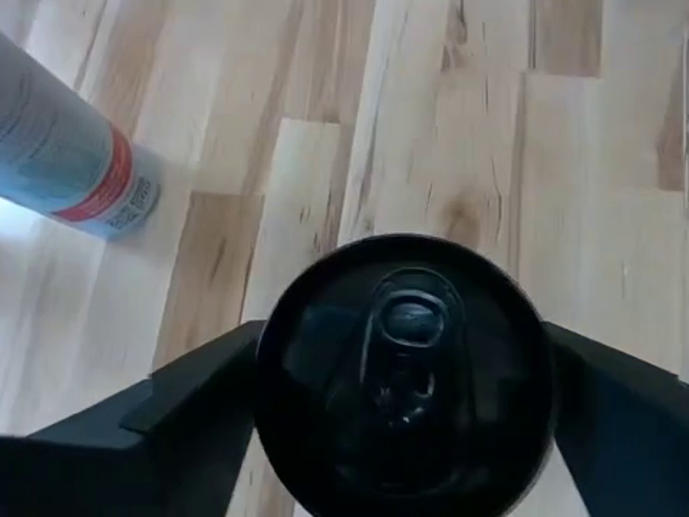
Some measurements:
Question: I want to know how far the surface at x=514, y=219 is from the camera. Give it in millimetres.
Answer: ~243 millimetres.

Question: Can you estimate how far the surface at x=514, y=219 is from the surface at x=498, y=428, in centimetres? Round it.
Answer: ~18 centimetres.

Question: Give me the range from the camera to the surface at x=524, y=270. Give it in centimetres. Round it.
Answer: ~24 centimetres.

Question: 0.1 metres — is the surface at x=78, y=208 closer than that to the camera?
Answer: No.

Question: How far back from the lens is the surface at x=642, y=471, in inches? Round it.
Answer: ~3 inches.

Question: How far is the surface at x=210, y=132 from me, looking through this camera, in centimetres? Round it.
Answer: ~28 centimetres.

